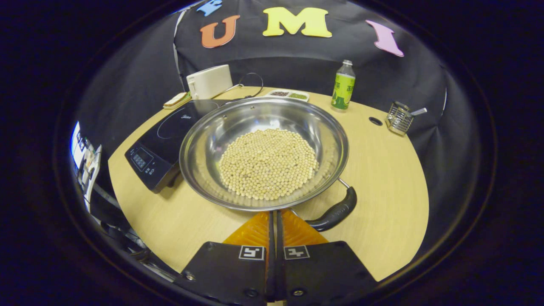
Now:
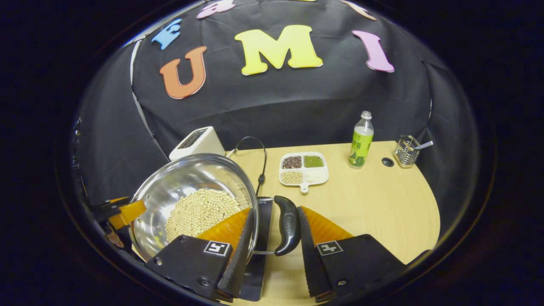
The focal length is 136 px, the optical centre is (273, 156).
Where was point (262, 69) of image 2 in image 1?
[278, 33]
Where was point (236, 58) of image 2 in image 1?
[261, 25]
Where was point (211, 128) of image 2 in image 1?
[226, 65]
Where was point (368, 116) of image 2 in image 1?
[349, 63]
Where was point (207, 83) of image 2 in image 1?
[234, 39]
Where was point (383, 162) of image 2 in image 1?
[371, 120]
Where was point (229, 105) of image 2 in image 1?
[247, 55]
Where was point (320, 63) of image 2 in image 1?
[329, 35]
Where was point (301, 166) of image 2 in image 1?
[285, 96]
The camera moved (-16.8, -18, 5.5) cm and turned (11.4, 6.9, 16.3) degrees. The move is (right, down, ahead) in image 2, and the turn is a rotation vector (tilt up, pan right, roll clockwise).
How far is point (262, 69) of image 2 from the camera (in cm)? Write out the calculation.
Same point in image 1: (278, 33)
Lens distortion: too large to triangulate
Depth ≈ 47.9 cm
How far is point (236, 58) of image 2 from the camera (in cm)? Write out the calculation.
Same point in image 1: (261, 25)
Lens distortion: too large to triangulate
Depth ≈ 44.3 cm
